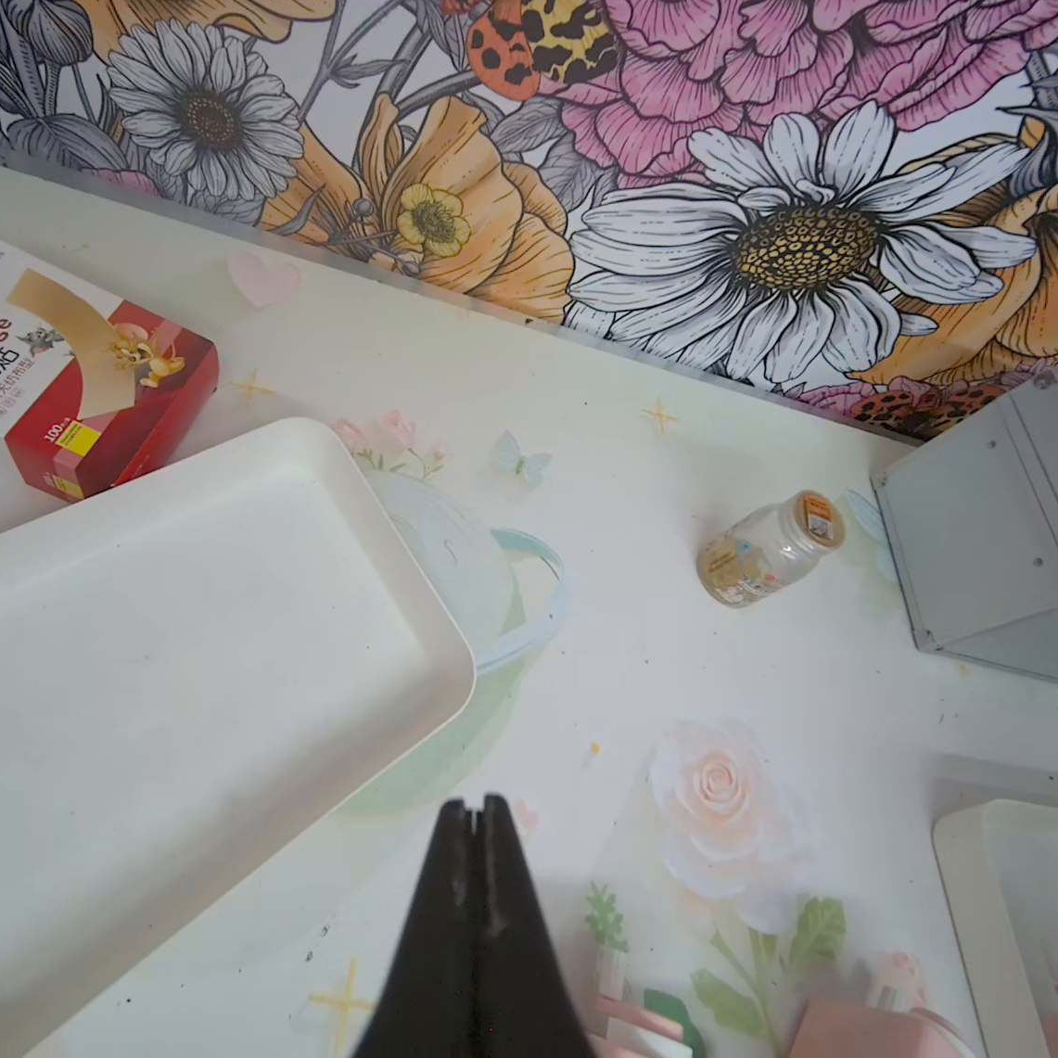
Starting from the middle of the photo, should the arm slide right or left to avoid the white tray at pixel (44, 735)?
Right
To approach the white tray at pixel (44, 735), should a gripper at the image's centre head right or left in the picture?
Left
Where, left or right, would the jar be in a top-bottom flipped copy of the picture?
Right
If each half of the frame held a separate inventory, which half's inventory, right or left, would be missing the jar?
Left
